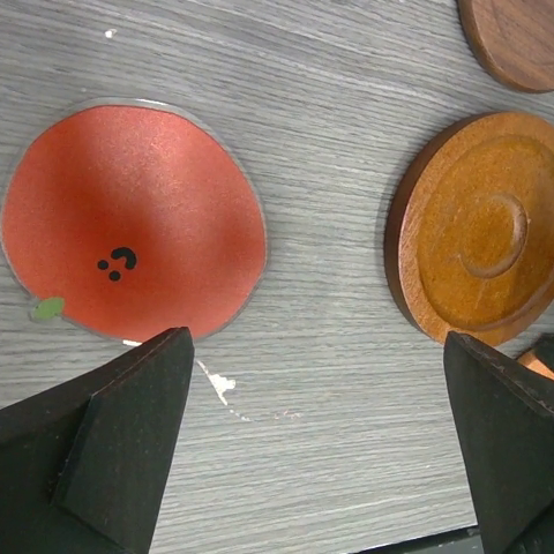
- width of the orange disc located at 133,219 (cm): 8.5
